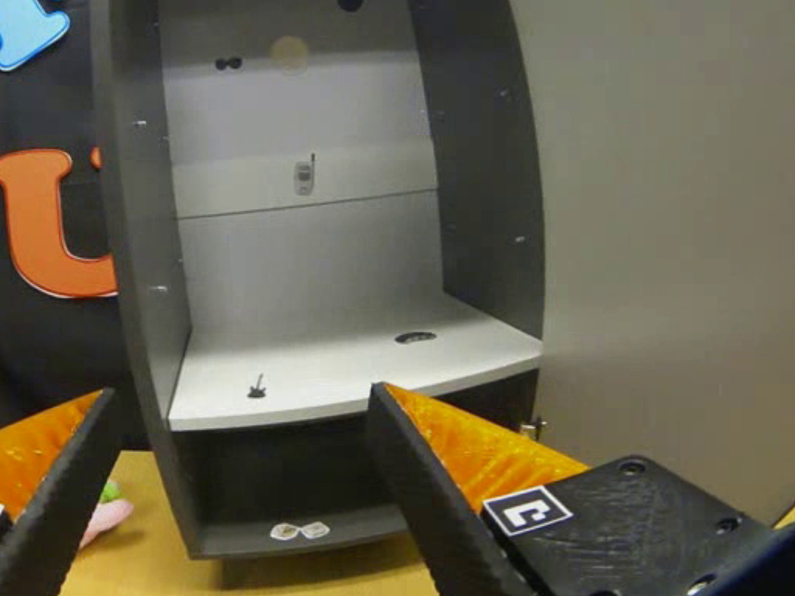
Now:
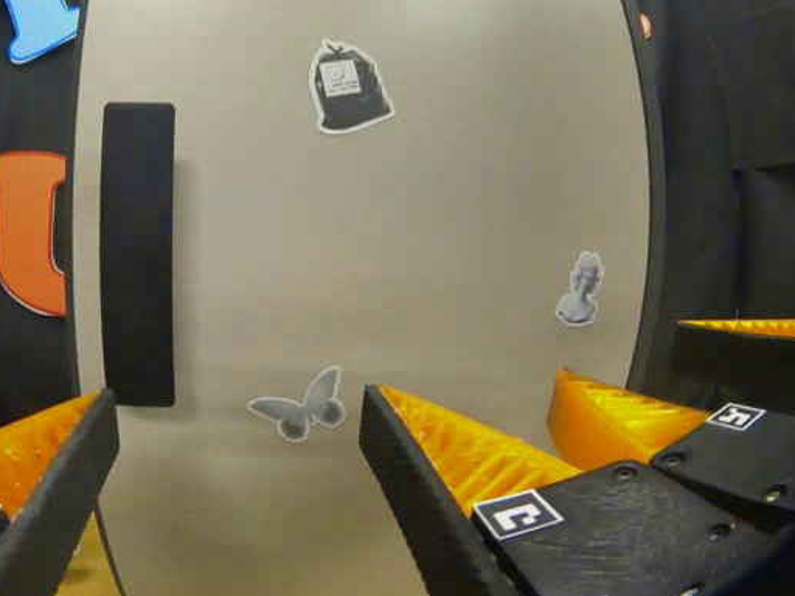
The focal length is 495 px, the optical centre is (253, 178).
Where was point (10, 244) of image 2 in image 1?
[23, 238]
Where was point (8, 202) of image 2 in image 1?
[16, 200]
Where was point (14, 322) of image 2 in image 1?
[38, 309]
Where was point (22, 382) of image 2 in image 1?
[50, 367]
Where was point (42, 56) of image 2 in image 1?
[29, 61]
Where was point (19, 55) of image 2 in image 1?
[6, 62]
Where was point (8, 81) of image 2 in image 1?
out of view
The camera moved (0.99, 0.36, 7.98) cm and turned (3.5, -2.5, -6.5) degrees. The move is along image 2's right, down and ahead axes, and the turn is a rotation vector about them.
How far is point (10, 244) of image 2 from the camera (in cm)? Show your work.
In image 1: (23, 238)
Lens distortion: too large to triangulate
Estimated depth ~ 68.4 cm
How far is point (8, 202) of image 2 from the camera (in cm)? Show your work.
In image 1: (16, 200)
Lens distortion: too large to triangulate
Estimated depth ~ 69.4 cm
